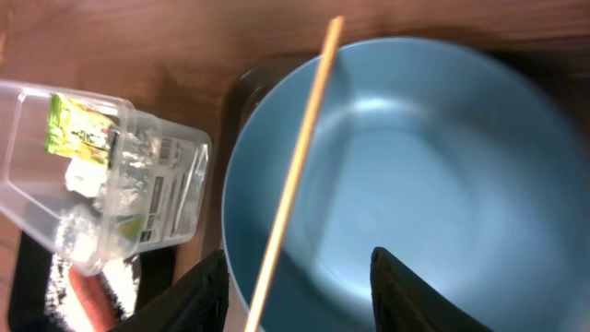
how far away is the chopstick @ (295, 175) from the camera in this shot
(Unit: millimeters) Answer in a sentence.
As far as I can tell, the chopstick @ (295, 175) is 182 millimeters from the camera.
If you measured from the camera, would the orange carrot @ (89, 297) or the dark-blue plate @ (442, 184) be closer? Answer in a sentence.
Of the orange carrot @ (89, 297) and the dark-blue plate @ (442, 184), the camera is closer to the dark-blue plate.
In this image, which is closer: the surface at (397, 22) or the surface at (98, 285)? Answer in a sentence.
From the camera's viewpoint, the closer of the surface at (397, 22) and the surface at (98, 285) is the surface at (397, 22).
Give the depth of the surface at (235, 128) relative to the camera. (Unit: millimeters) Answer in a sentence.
In camera coordinates, the surface at (235, 128) has a depth of 280 millimeters.
